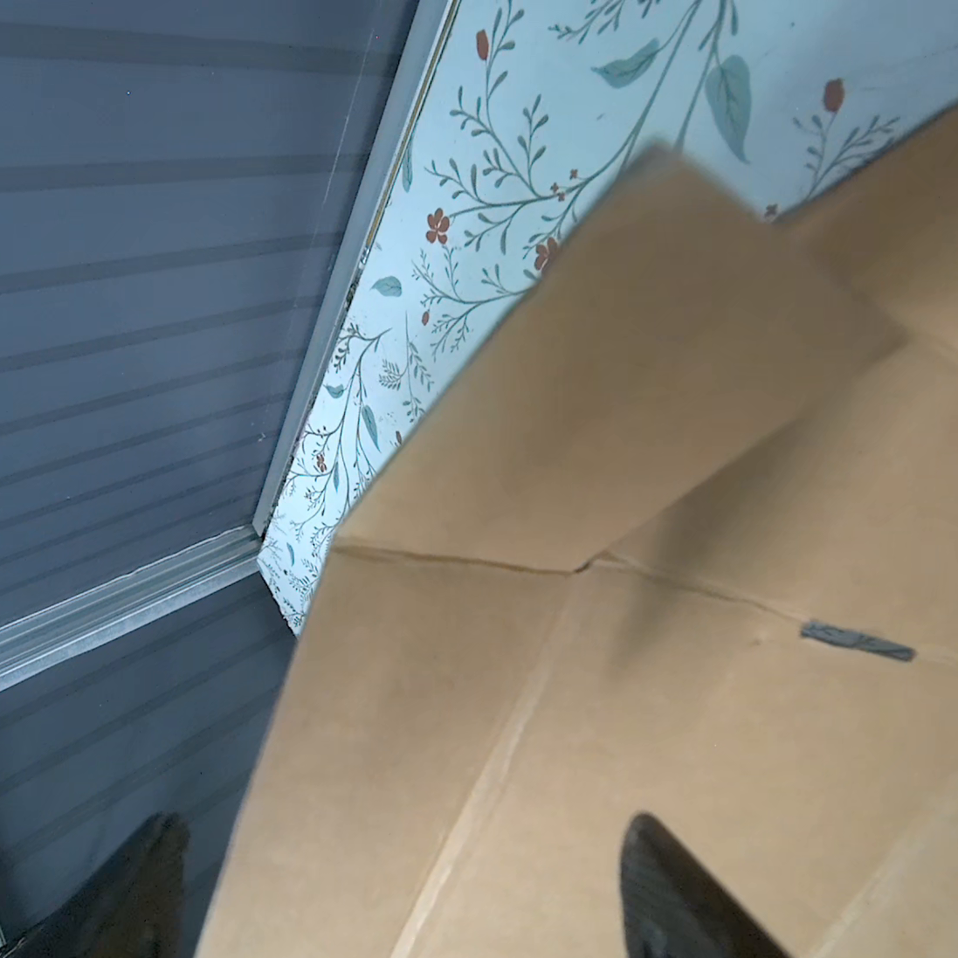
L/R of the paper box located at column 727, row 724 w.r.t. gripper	Right
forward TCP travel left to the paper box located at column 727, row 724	4.0 centimeters
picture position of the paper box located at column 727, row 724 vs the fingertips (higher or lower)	Higher
